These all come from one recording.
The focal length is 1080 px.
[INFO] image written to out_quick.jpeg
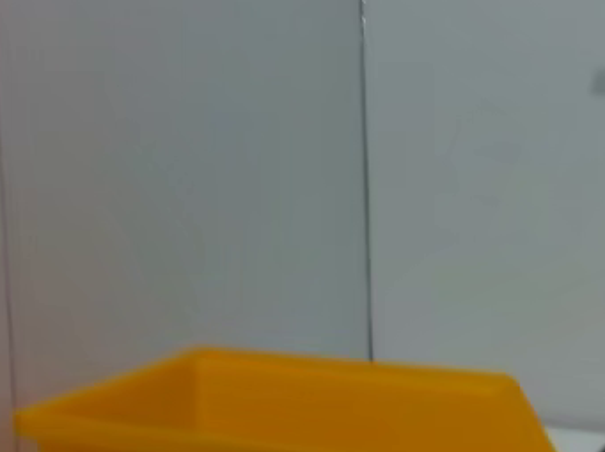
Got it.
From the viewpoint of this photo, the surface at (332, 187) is 83.4cm away.
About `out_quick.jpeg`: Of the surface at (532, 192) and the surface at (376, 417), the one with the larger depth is the surface at (532, 192).
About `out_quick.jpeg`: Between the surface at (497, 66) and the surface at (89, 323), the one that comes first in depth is the surface at (89, 323).
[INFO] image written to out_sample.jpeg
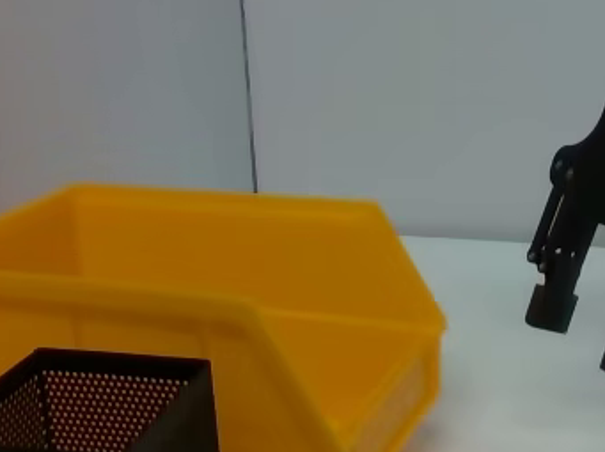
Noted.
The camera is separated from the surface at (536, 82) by 81.4cm.
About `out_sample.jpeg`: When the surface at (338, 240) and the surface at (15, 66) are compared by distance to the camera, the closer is the surface at (338, 240).
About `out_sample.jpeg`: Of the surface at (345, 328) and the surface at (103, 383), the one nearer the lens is the surface at (103, 383).
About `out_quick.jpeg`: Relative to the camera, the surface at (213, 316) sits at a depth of 69.5cm.
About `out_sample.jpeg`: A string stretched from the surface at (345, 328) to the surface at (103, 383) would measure 17.1cm.
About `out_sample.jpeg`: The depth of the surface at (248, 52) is 88.6cm.
